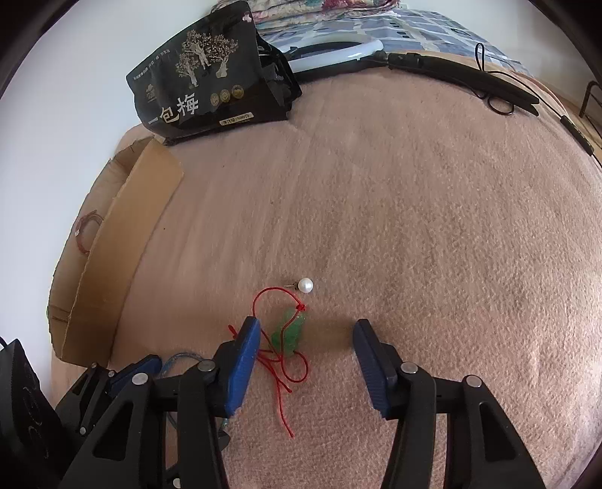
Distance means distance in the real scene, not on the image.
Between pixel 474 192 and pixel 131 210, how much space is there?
29.1 cm

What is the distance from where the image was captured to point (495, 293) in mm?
100

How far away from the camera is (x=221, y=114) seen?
0.221 m

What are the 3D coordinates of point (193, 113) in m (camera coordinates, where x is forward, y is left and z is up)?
(0.227, 0.138, 0.188)

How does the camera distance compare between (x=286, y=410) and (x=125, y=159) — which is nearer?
(x=286, y=410)

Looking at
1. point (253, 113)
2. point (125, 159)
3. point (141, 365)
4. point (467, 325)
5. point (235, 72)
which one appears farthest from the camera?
point (125, 159)

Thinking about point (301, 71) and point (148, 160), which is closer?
point (148, 160)

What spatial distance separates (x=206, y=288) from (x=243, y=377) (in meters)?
0.095

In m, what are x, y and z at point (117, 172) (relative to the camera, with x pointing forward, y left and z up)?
(0.259, 0.292, 0.141)

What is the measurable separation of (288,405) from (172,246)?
16.8cm

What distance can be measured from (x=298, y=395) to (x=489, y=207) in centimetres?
17.3

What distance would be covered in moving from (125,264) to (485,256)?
0.299 m

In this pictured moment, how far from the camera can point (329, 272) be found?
13.8 cm

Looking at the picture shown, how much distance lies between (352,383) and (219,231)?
0.147m

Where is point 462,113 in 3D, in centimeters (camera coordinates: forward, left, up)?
(15.6, -16.3, 15.0)

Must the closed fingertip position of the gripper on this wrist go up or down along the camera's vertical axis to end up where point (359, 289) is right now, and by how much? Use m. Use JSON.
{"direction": "up", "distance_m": 0.020}

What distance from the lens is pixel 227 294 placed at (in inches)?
6.04

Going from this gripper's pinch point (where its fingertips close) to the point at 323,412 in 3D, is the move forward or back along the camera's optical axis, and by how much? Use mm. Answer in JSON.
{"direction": "back", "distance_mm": 22}

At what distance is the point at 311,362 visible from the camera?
0.396 feet

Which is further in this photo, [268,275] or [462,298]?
[268,275]

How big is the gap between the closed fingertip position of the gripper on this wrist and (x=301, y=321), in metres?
0.004

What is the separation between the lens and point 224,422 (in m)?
0.118

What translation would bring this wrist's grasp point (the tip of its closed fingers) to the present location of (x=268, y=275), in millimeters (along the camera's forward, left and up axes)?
(21, 23, 27)

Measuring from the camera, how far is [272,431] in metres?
0.110

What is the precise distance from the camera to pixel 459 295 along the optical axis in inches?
4.27

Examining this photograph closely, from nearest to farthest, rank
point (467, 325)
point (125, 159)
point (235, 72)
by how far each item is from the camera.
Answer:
point (467, 325)
point (235, 72)
point (125, 159)

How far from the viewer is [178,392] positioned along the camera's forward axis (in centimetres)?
6.4
